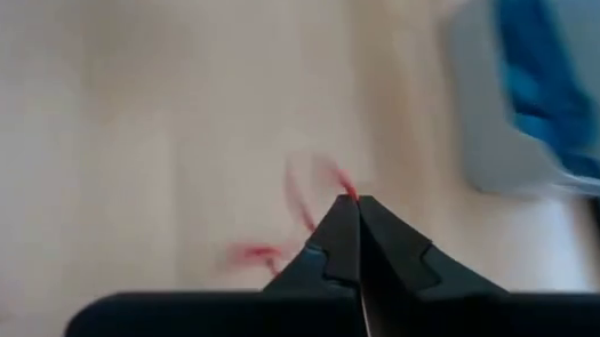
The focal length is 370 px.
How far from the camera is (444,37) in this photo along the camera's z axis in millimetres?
341

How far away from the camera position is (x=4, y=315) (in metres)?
0.183

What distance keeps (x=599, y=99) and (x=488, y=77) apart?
0.436ft

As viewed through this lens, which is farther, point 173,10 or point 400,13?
point 400,13

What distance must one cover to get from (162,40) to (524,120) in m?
0.259

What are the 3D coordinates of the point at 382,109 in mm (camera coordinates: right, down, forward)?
(66, -47, 293)

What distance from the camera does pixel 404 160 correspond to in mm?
288

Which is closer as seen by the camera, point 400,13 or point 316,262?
point 316,262

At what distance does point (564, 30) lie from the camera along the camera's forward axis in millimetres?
356

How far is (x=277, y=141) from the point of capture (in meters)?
0.254

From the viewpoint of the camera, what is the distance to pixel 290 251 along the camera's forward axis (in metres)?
0.238

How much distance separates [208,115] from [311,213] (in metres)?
0.092

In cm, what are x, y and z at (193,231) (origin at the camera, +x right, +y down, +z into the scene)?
(-6.1, 3.6, 22.1)

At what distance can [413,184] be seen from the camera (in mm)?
286

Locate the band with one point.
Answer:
[294,197]

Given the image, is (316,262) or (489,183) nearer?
(316,262)

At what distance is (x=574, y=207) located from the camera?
13.61 inches

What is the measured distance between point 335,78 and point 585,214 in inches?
11.17
